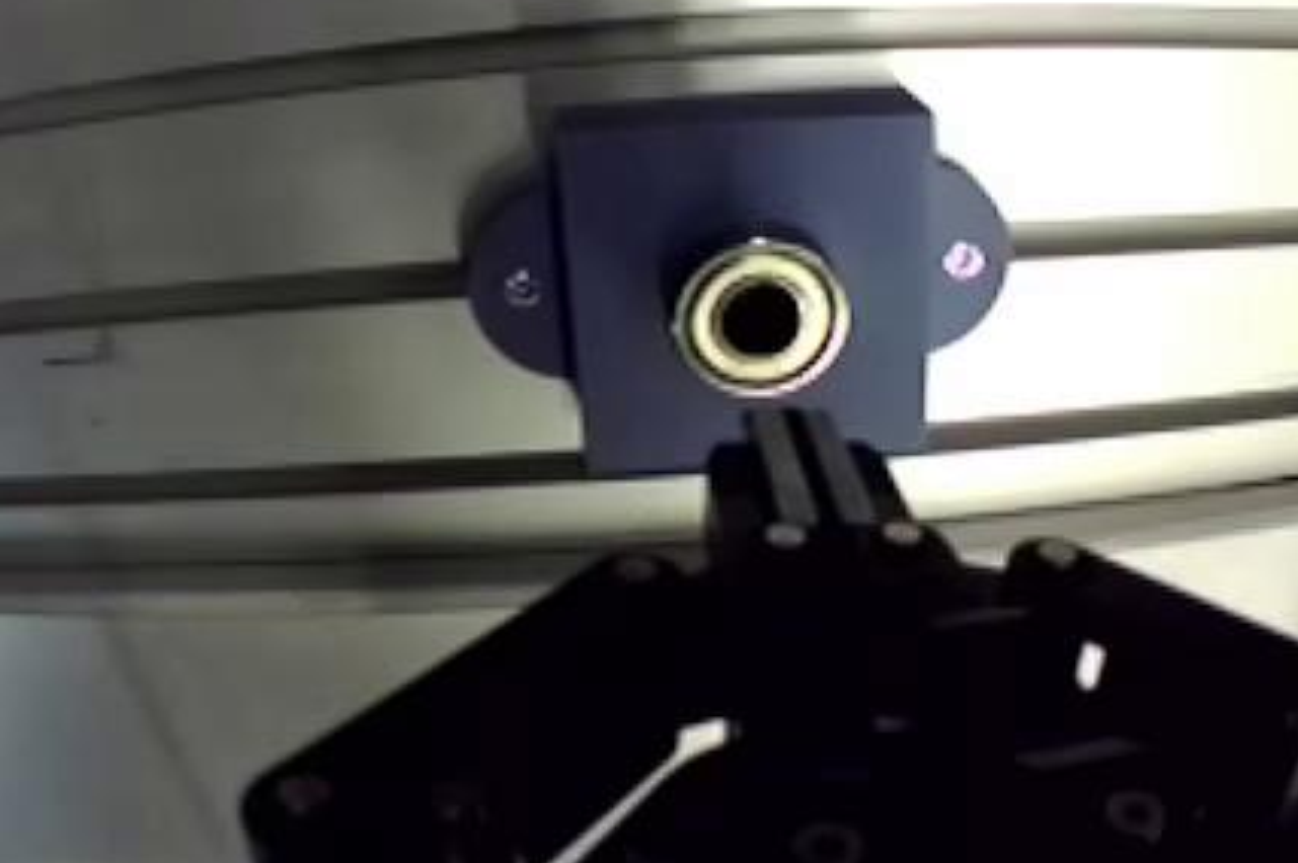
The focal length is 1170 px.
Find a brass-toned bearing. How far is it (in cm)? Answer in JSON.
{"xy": [761, 271], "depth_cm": 22.3}
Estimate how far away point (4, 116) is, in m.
0.247
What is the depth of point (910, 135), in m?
0.220
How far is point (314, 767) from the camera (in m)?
0.098
